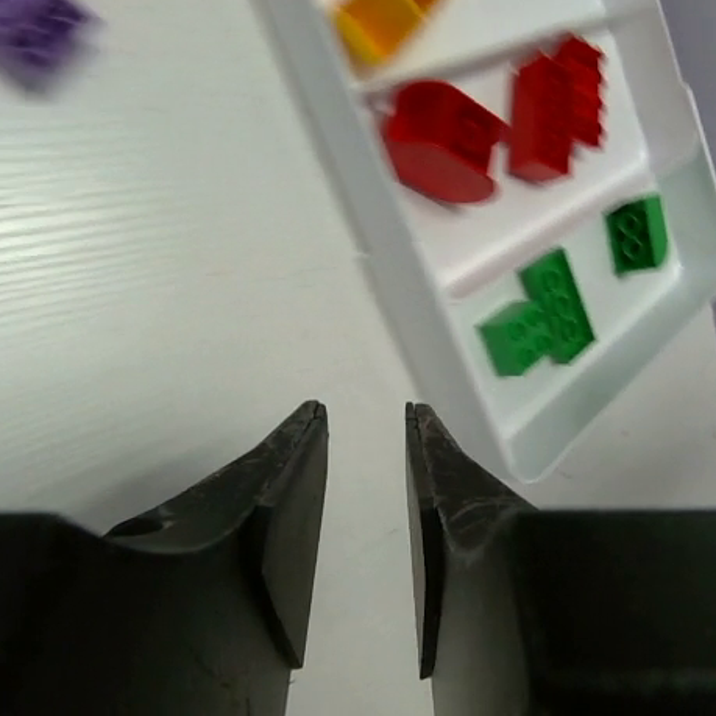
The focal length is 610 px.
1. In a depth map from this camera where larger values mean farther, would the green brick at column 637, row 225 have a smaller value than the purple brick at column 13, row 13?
no
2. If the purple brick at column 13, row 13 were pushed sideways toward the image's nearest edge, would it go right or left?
left
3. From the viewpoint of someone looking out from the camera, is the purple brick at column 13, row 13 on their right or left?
left
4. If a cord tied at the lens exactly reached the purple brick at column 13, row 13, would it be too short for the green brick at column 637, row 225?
yes
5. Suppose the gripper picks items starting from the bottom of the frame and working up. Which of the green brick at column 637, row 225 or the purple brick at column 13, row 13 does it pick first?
the green brick
